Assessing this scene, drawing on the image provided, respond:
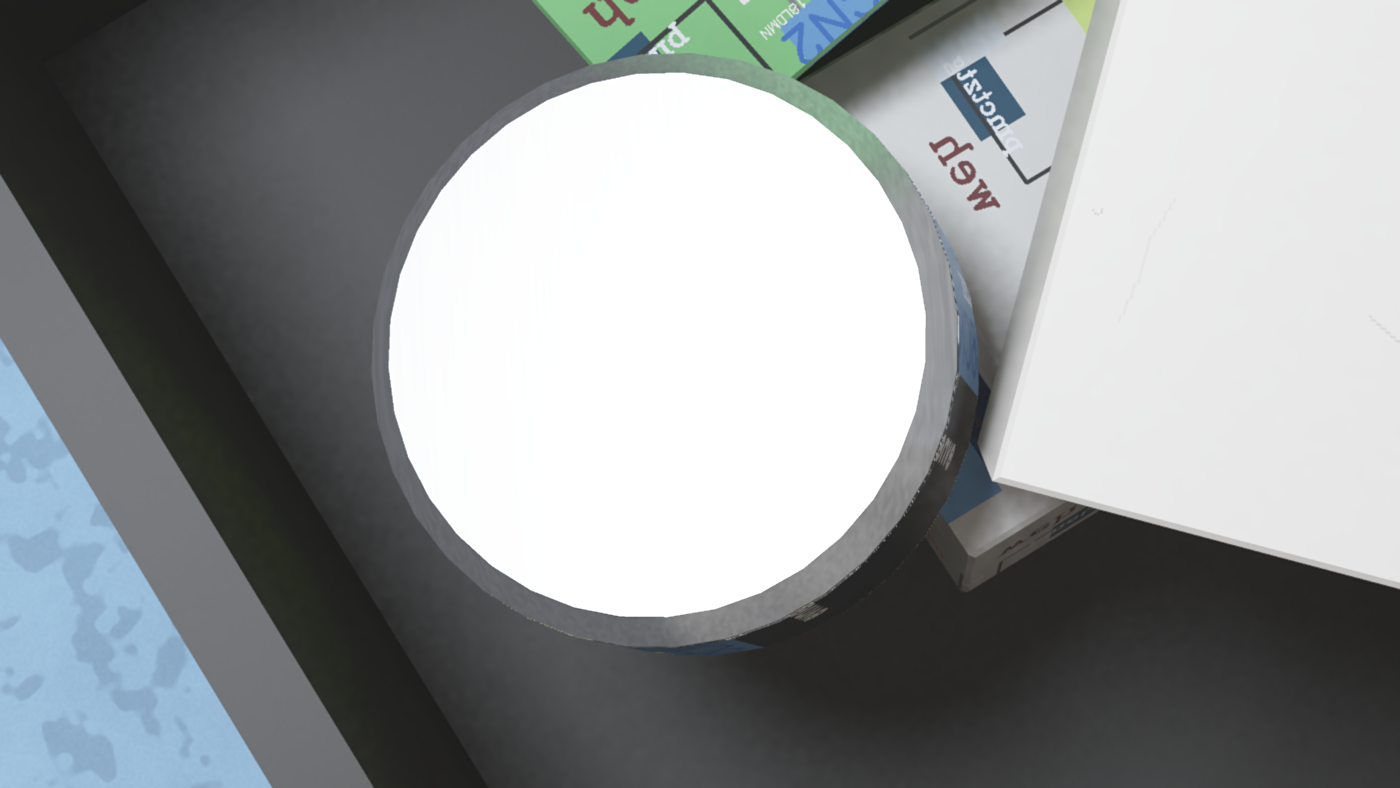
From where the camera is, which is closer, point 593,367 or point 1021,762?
point 593,367

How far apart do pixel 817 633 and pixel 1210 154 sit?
207 millimetres

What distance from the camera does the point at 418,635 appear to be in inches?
20.71

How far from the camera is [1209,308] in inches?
13.32

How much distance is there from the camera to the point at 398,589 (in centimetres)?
52.7

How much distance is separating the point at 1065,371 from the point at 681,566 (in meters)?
0.065

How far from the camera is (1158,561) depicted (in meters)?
0.528

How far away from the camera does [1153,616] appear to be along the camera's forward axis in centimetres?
52.6

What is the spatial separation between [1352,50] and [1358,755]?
22.3 cm

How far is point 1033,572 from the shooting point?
52.7cm

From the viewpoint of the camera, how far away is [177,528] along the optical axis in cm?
36.1

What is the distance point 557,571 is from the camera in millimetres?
377

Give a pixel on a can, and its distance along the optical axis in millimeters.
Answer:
(675, 357), 378 millimeters

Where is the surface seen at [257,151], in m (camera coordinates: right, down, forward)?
(-0.088, -0.048, 0.538)

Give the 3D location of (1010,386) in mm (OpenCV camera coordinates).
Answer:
(41, -1, 361)

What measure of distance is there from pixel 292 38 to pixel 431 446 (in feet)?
0.594

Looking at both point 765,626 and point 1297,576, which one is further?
point 1297,576
